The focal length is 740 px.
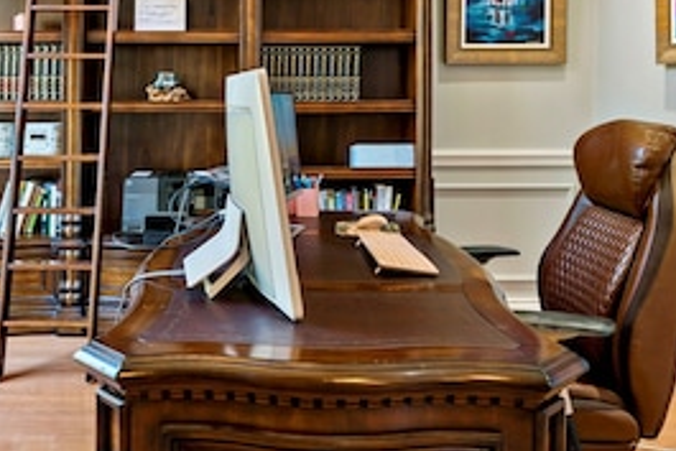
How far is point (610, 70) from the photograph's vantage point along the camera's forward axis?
3.77 meters

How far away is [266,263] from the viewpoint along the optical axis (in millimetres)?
1355

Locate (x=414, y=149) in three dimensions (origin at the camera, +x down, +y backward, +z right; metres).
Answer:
(-0.38, -3.60, 0.36)

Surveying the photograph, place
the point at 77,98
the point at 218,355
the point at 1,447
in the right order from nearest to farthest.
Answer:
the point at 218,355, the point at 1,447, the point at 77,98

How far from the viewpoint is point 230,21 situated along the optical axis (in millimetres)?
3672

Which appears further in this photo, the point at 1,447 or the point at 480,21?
the point at 480,21

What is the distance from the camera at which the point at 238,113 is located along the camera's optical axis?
1.31 m

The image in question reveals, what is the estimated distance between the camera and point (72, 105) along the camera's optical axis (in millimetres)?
3171

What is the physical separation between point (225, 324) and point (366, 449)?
1.03ft

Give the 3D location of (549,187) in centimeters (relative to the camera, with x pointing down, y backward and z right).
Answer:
(-22, -403, 109)

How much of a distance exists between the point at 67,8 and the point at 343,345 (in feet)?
8.38

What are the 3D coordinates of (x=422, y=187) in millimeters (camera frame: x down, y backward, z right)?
(-200, -3604, 388)

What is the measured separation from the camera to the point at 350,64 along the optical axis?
362 cm

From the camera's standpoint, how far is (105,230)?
3.67m

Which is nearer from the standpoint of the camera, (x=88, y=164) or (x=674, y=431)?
(x=674, y=431)

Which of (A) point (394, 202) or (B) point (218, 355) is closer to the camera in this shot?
(B) point (218, 355)

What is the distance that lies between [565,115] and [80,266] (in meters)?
2.55

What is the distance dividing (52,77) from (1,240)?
829 mm

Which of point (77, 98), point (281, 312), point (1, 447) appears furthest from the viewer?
point (77, 98)

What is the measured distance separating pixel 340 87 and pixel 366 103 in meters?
0.17

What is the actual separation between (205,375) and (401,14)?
3.00 meters

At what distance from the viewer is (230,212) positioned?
1.53m

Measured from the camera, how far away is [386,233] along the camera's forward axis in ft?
6.75
